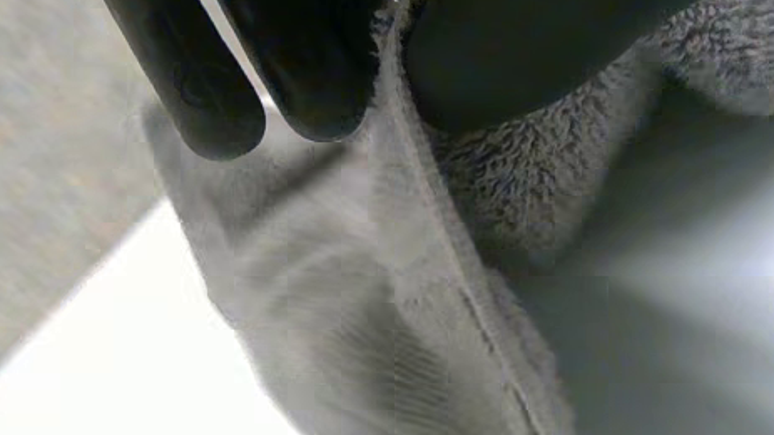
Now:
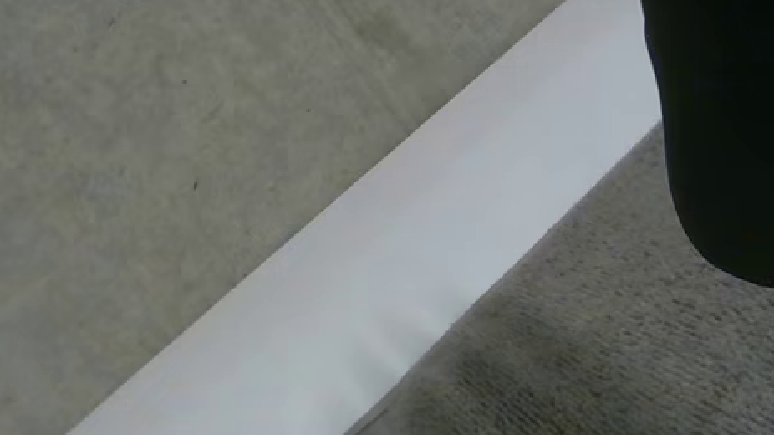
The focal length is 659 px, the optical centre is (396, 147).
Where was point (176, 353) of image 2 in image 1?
[119, 258]
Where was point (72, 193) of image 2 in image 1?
out of view
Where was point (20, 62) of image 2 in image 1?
out of view
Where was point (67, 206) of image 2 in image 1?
out of view
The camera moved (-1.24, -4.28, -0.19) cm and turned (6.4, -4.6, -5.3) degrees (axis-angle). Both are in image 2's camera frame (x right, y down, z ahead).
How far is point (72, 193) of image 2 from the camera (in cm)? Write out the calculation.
Same point in image 1: out of view, so can't triangulate
Depth ≈ 58.0 cm
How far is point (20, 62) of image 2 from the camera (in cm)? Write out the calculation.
Same point in image 1: out of view, so can't triangulate
Depth ≈ 56.1 cm
